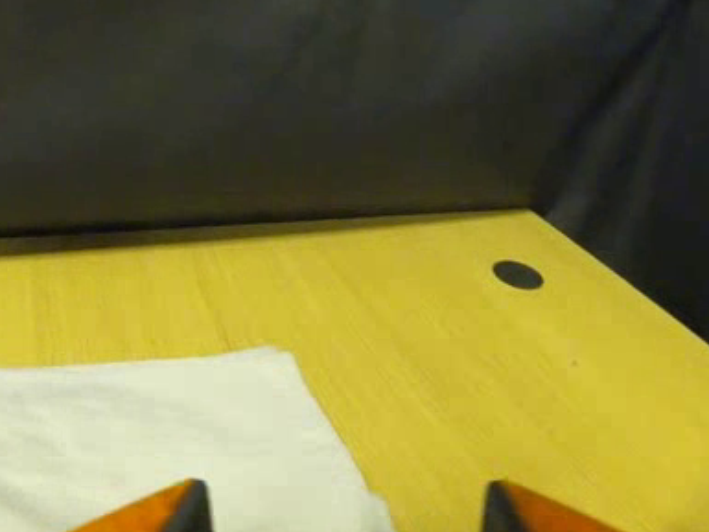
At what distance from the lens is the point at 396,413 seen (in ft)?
1.233

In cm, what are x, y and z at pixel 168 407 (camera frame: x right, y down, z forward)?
(-11.6, 10.1, 34.6)

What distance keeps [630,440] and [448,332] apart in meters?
0.175

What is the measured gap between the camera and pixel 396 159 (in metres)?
0.545

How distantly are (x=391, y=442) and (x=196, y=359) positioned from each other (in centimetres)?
14.5

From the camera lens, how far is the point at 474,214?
0.664m

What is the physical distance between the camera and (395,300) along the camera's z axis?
499mm

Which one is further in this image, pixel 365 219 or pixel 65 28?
pixel 365 219

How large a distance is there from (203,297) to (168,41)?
0.231m

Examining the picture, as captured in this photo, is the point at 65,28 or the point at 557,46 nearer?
the point at 65,28

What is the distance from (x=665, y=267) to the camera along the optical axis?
0.691 metres

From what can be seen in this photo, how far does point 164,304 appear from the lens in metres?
0.453

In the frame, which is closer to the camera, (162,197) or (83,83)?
(83,83)

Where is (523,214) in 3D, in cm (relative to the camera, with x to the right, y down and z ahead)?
(20.4, -7.0, 68.4)

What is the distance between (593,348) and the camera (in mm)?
462

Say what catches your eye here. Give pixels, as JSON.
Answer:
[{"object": "trousers", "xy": [69, 494]}]

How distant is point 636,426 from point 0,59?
0.540 meters

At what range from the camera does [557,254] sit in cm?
61.3
